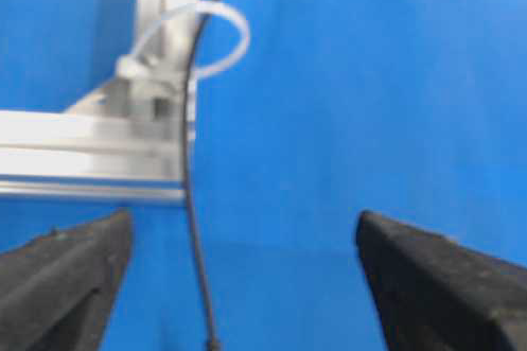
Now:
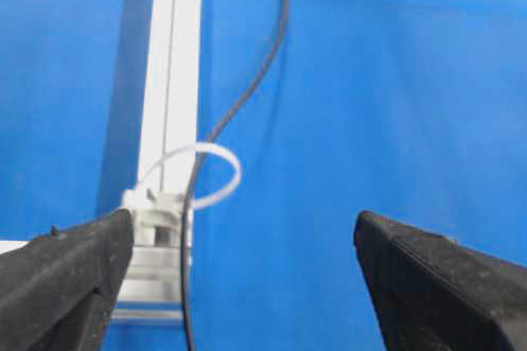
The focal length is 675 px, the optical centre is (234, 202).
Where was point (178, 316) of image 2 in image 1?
[179, 195]
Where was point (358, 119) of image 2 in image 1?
out of view
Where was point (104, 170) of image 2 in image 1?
[97, 33]
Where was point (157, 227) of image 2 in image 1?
[156, 99]
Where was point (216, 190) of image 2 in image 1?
[222, 57]
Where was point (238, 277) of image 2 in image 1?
[243, 154]
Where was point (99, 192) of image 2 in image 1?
[91, 58]
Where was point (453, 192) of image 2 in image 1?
[480, 64]
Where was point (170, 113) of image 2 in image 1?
out of view
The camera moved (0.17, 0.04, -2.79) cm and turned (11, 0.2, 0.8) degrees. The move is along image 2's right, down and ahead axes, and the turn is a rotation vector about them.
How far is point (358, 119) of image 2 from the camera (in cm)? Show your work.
Same point in image 1: out of view, so can't triangulate
Depth ~ 42.9 cm
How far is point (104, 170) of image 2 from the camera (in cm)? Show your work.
Same point in image 1: (97, 33)
Lens distortion: small
With the camera's turn undone = (97, 33) rotated by (-11, -0.2, -0.8) degrees = (97, 168)
Parallax in x = 97 - 104 = -7 px, too small to triangulate
Depth ~ 38.4 cm
